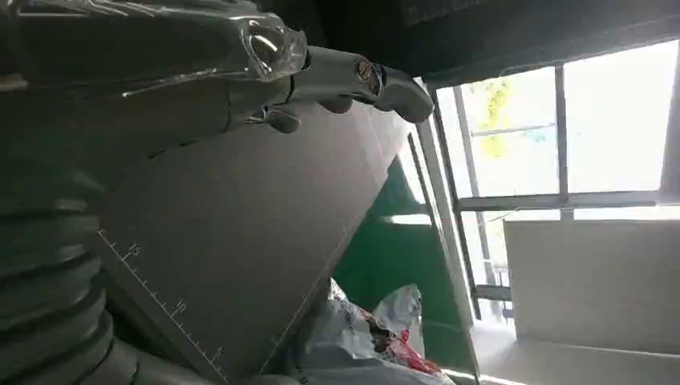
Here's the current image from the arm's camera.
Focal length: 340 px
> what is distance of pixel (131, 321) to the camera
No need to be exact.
Roughly 20cm from the viewpoint.
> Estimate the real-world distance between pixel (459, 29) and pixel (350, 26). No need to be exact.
approx 11cm
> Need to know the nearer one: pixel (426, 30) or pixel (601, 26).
I'd say pixel (601, 26).
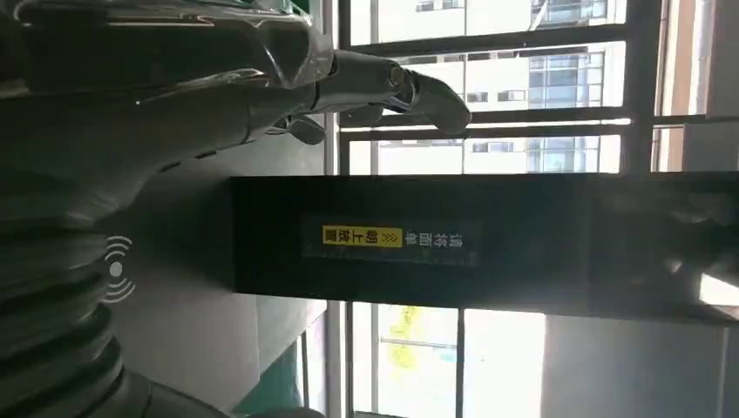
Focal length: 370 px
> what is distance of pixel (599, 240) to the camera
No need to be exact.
Roughly 36cm from the viewpoint.
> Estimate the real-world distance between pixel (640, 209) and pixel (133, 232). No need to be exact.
approx 47cm
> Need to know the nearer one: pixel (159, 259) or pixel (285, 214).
I'd say pixel (159, 259).
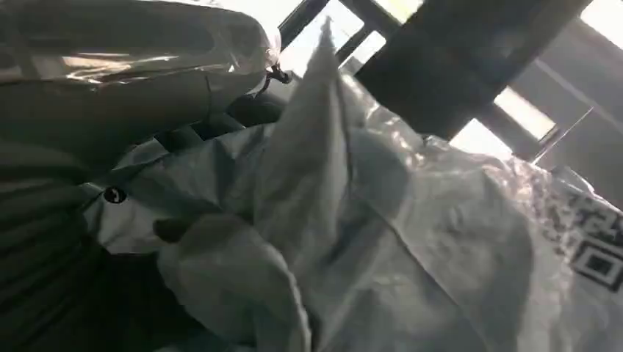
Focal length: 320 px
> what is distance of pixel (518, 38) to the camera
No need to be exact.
Roughly 36cm from the viewpoint.
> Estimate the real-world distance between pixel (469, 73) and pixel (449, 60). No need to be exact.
approx 3cm
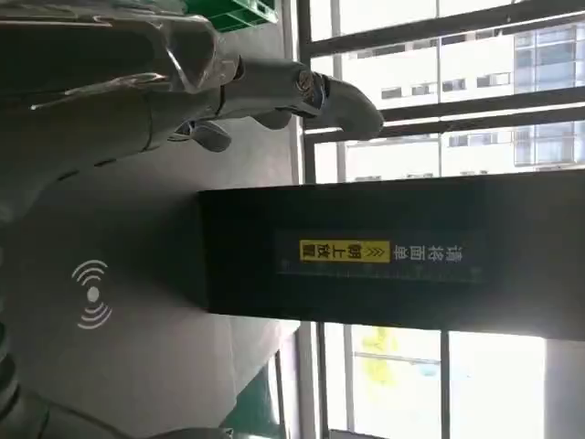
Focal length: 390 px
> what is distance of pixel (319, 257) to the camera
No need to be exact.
Roughly 41cm from the viewpoint.
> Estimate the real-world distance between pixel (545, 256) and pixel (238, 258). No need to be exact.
approx 30cm
